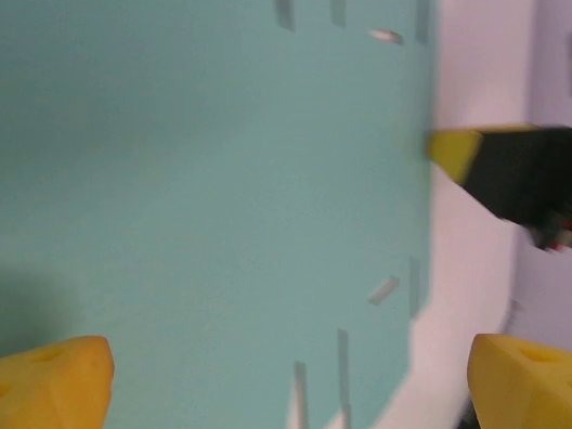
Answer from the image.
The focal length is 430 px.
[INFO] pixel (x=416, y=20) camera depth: 9.9 in
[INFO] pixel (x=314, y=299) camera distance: 7.6 in
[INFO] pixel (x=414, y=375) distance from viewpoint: 12.8 in
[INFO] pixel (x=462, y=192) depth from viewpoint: 15.0 in
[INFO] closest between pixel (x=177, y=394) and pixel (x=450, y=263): pixel (x=177, y=394)
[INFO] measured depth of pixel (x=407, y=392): 12.5 in
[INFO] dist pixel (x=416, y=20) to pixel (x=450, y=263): 8.3 in
